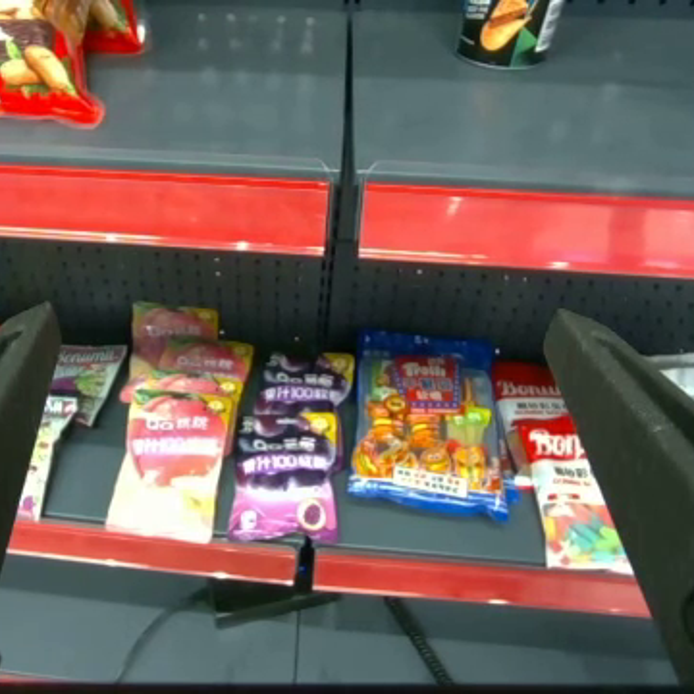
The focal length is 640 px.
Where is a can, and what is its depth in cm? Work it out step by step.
Position in the image: (502, 29)
Opposite edges: (461, 33), (552, 33)
Apparent size = 552 - 461 = 91 px
Physical size ~ 6.0 cm
Depth = focal length * physical size / apparent size = 640 * 6.0 / 91 = 42.2 cm
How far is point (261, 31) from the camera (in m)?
0.508
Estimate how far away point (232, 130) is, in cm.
38.1
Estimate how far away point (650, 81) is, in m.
0.439
